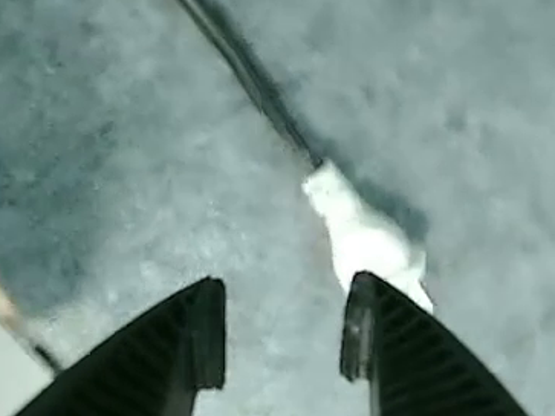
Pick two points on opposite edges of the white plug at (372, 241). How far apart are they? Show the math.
Actual span: about 2.3 cm
Endpoints: (338, 279), (392, 221)
Span in the image = sqrt((392 - 338)^2 + (279 - 221)^2) = 79 px
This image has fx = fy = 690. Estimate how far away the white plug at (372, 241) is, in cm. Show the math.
Depth = focal length * actual span / span in the image = 690 * 2.3 / 79 = 20.1 cm
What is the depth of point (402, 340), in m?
0.105
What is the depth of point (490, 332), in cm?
20.5
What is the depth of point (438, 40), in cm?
16.7
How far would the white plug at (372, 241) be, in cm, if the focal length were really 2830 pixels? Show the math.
Depth = focal length * actual span / span in the image = 2830 * 2.3 / 79 = 82.4 cm
